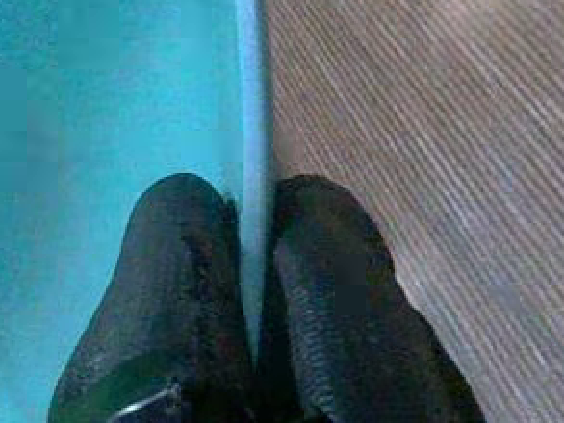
which one closer to camera, the surface at x=393, y=323 or the surface at x=414, y=0? Answer in JSON.
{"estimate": "surface at x=393, y=323"}
which one closer to camera, the surface at x=349, y=250 or the surface at x=524, y=291? Answer in JSON.
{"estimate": "surface at x=349, y=250"}
which one closer to camera, the surface at x=451, y=187 or the surface at x=64, y=275? Answer in JSON.
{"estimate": "surface at x=451, y=187"}
If you stretched a string from the surface at x=524, y=291 straight to the surface at x=226, y=368, how long would it be? Measure in cm. Answer in JSON.
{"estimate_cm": 7.4}
Could you estimate how far the surface at x=226, y=368 is from the camera? Measure in cm. Answer in JSON.
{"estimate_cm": 6.5}
